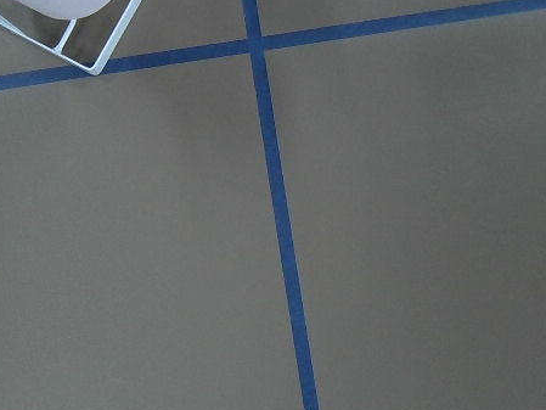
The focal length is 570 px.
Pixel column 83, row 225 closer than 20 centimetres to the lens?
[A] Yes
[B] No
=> B
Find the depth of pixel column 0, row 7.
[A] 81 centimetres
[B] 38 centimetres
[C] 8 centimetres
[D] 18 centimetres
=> B
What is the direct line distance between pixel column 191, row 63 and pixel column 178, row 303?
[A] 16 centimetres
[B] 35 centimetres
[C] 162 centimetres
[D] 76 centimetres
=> A
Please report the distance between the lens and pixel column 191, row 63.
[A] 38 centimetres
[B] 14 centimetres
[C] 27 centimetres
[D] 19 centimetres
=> A
